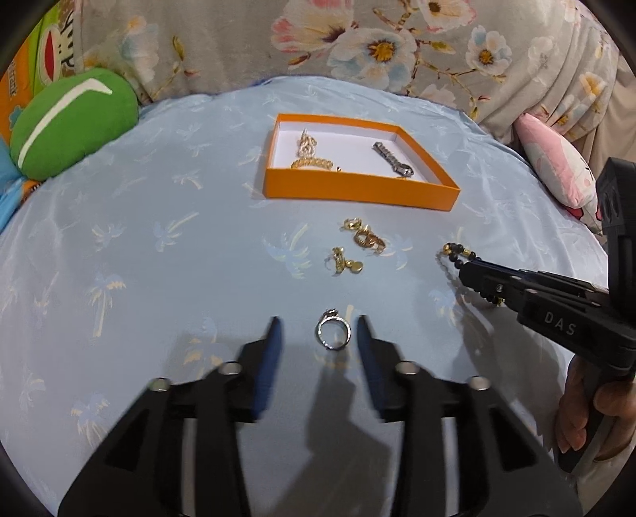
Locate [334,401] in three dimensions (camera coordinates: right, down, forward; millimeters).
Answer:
(9, 75, 112)

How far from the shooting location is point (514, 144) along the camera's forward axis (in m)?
0.55

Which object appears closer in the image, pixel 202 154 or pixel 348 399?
pixel 348 399

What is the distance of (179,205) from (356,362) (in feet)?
0.68

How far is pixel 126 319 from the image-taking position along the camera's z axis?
122mm

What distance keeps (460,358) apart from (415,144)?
30.5cm

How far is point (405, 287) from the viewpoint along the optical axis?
169 mm

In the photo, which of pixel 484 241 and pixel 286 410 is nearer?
pixel 286 410

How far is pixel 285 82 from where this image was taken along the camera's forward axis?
451mm

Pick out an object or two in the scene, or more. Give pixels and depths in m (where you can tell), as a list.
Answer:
- green cushion (74, 119)
- pink cushion (557, 163)
- gold ring (344, 261)
- orange box (360, 187): 0.223 m
- black bead bracelet (457, 253)
- silver watch (394, 160): 0.310 m

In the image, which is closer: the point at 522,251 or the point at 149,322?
the point at 149,322

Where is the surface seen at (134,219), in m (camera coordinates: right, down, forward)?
(-0.179, -0.038, 0.186)

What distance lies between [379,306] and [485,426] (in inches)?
4.49

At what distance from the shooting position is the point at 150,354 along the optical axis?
0.11 metres

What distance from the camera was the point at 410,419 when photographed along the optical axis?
0.174ft

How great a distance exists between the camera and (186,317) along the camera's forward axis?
13.3 centimetres

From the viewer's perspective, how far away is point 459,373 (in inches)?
4.92

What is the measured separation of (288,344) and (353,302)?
51mm
